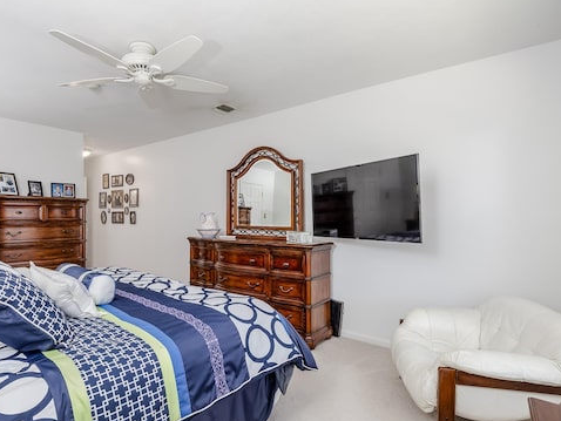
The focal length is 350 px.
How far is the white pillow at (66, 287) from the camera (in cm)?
170.1
